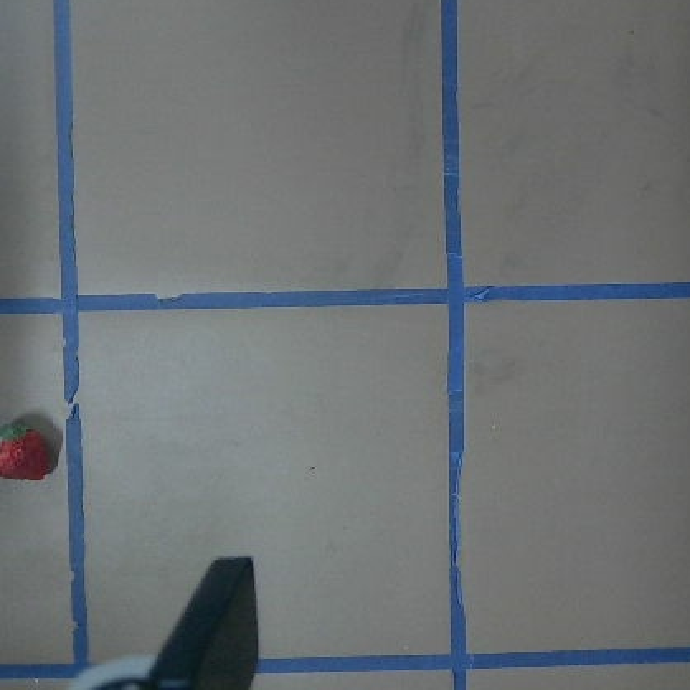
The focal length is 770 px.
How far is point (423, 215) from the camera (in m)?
0.49
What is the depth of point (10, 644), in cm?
49.3
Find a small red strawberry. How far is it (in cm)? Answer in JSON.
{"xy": [17, 449], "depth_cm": 46.3}
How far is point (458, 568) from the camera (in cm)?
49.8
